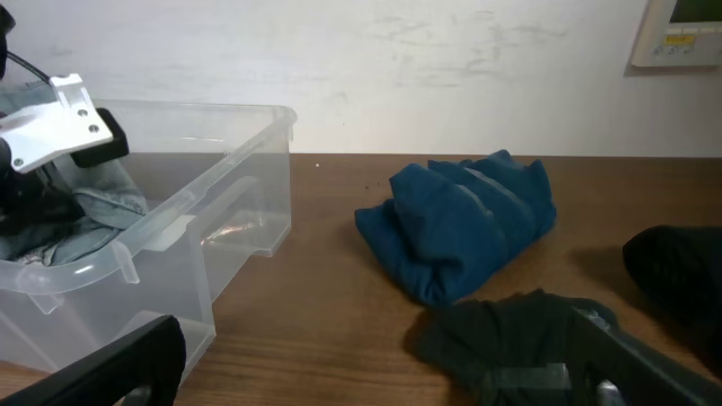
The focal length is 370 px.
Of the point at <334, 68> and the point at <438, 373>, nearest the camera position is the point at <438, 373>.
Of the point at <633, 176> and the point at <524, 337>, nearest the camera position is the point at <524, 337>.
Of the point at <555, 288> and the point at <301, 87>, nearest the camera position is the point at <555, 288>.
From the point at <334, 68> to the point at <633, 176> it is 0.466 metres.
The point at <288, 224> sits 0.424 metres from the camera.
Straight-line distance, the point at <555, 288> to the point at <288, 224>: 0.283 metres.
From the point at <438, 373> to the point at <524, 337> it is 0.066 metres.
